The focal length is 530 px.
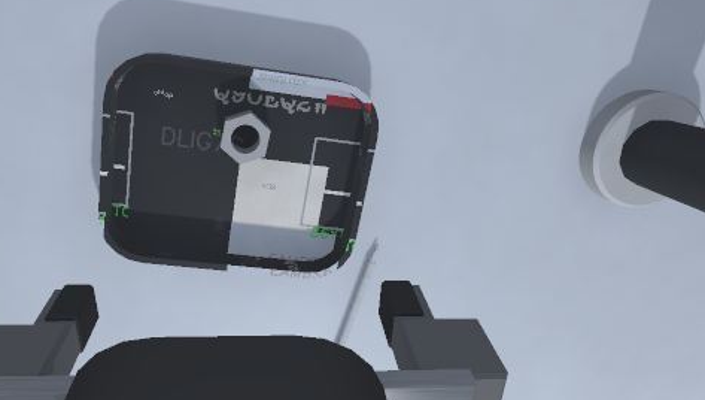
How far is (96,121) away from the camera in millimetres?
356

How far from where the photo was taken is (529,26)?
0.410 metres

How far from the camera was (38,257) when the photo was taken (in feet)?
1.228

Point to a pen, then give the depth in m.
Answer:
(358,297), 0.440 m

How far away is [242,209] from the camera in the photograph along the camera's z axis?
0.398 meters

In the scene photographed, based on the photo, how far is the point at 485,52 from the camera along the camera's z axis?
408mm

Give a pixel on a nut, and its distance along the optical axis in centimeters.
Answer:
(245, 152), 37.0 centimeters

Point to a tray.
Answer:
[221, 197]
